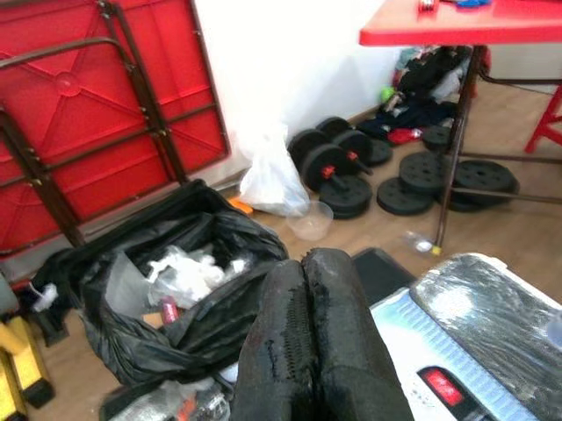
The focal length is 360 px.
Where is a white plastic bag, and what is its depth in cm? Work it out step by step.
Pixel: (272, 189)
Edge pixels: (271, 125), (275, 213)
Apparent size = √((275 - 271)² + (213 - 125)²) = 88 px
Real size ≈ 33.4 cm
Depth = focal length × real size / apparent size = 360 × 33.4 / 88 = 136.6 cm
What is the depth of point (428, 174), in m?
1.350
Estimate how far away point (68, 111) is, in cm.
100.5
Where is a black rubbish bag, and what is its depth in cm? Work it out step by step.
Pixel: (202, 342)
Edge pixels: (88, 338), (277, 238)
Apparent size = √((277 - 88)² + (338 - 238)²) = 214 px
Real size ≈ 49.7 cm
Depth = focal length × real size / apparent size = 360 × 49.7 / 214 = 83.6 cm
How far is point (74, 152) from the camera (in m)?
1.060
